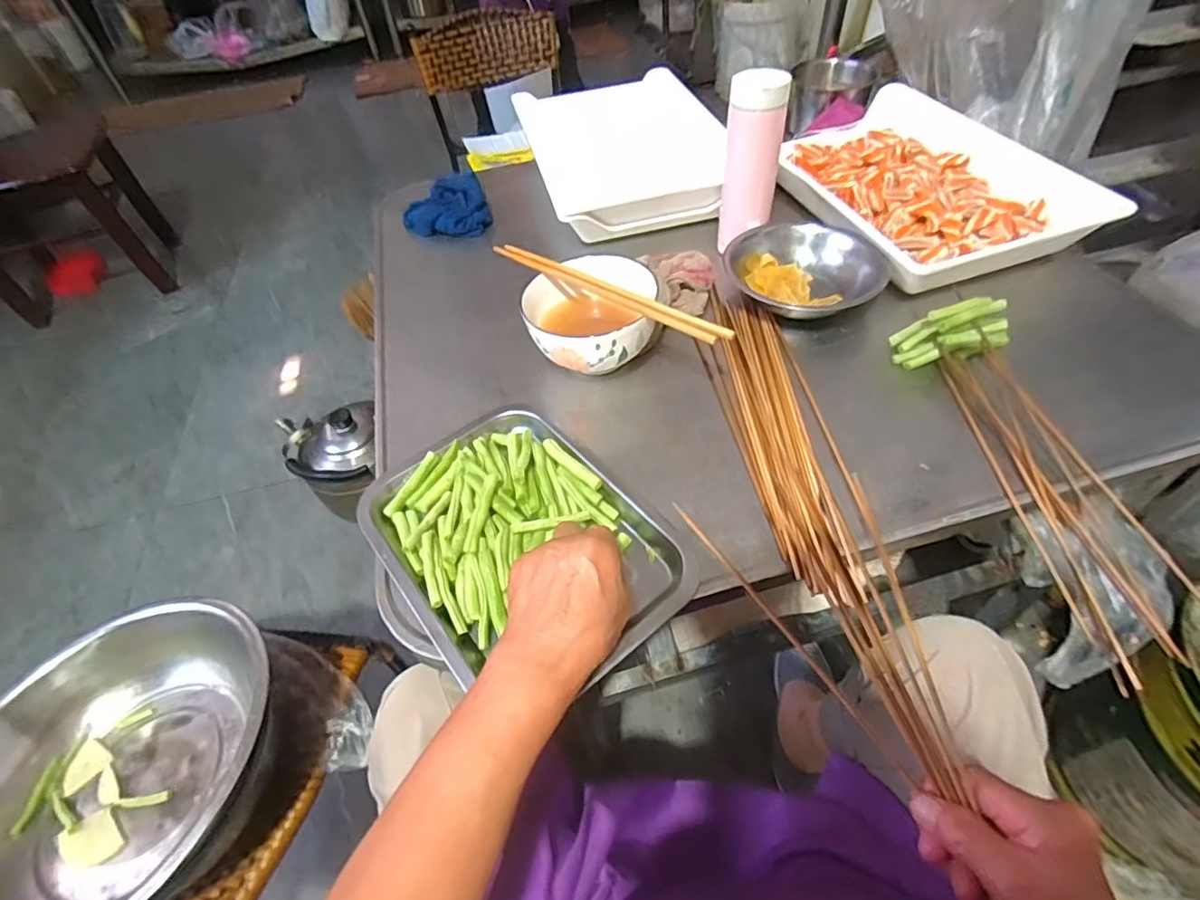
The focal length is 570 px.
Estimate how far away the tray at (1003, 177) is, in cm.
71.1
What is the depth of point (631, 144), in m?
0.775
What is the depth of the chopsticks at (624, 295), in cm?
53.7
